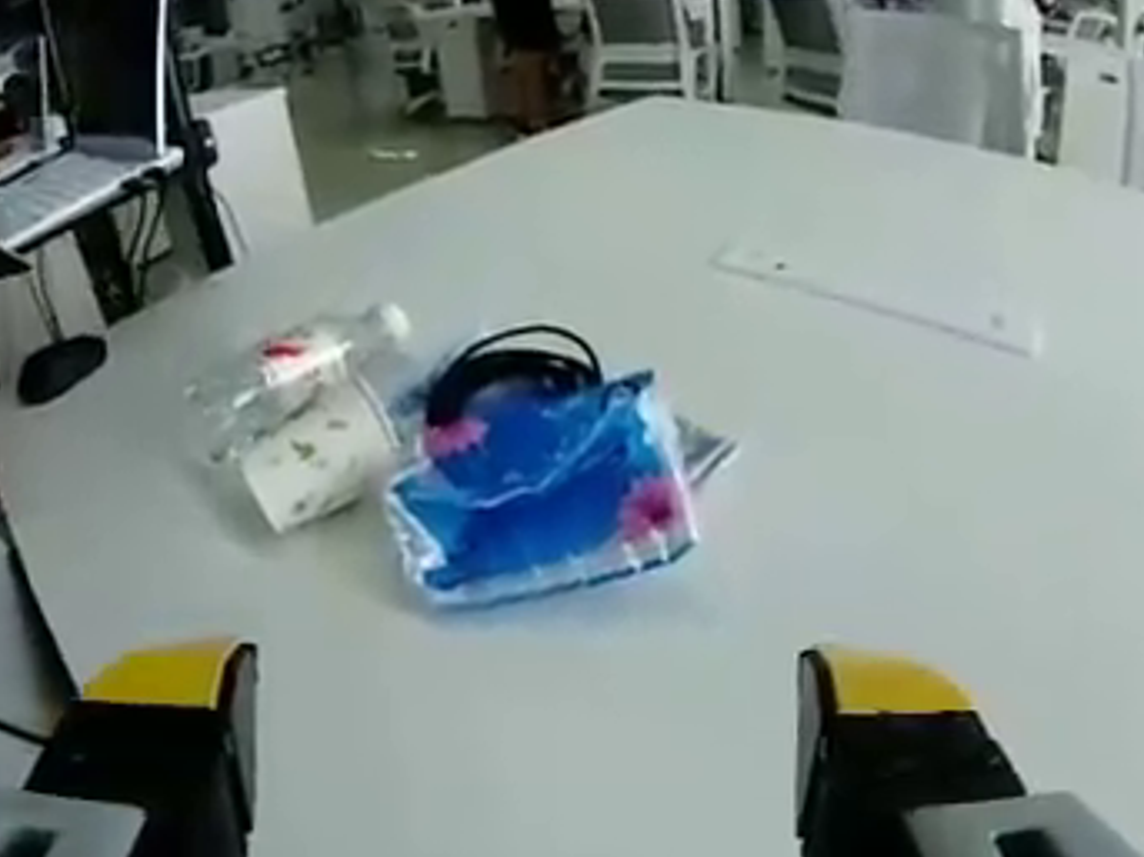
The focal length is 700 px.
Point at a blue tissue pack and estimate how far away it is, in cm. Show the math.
Location: (538, 495)
Opposite edges: (392, 519), (683, 461)
Size in the image = √((683 - 392)² + (519 - 461)²) = 297 px
Physical size ≈ 14.1 cm
Distance = focal length × physical size / size in the image = 700 × 14.1 / 297 = 33.2 cm
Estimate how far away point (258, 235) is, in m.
2.173
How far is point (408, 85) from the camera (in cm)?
461.5
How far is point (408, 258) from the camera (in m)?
0.704
